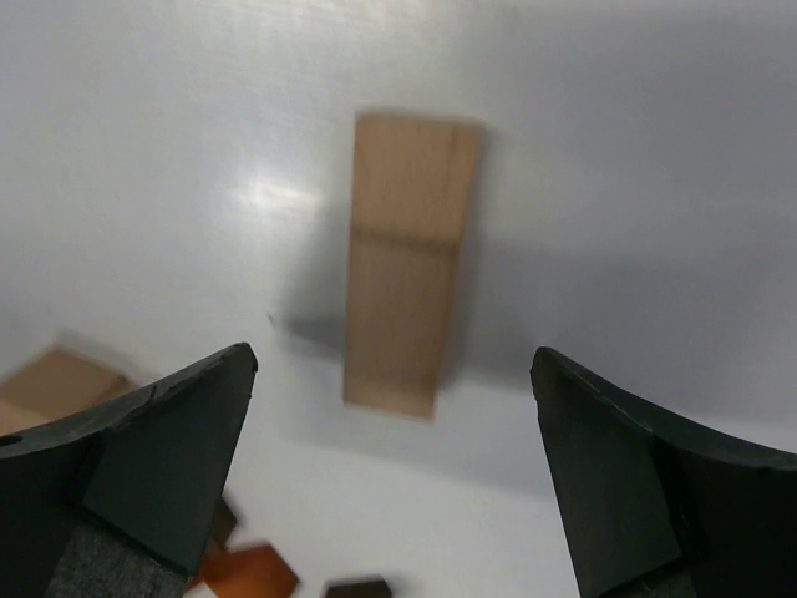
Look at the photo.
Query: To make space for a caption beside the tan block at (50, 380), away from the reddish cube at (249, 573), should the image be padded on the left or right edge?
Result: left
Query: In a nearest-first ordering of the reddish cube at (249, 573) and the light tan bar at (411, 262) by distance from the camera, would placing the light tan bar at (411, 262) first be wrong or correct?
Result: correct
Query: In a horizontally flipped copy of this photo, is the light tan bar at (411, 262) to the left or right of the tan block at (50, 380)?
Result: left
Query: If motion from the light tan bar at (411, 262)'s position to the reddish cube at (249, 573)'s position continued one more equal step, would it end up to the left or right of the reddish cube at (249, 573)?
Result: left
